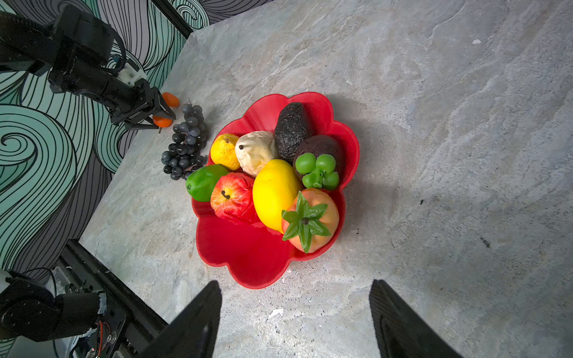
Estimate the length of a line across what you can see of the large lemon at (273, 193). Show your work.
True size: about 7.6 cm
Endpoints: (262, 222), (286, 162)
Size in pixels = sqrt((286 - 262)^2 + (222 - 162)^2) = 65 px
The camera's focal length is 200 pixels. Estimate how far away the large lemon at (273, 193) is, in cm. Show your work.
Distance from the camera = focal length * true size / size in pixels = 200 * 7.6 / 65 = 23.4 cm
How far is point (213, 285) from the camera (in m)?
0.095
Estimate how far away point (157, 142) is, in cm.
54.7
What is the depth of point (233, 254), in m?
0.264
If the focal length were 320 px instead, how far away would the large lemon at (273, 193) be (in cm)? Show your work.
Distance from the camera = focal length * true size / size in pixels = 320 * 7.6 / 65 = 37.4 cm
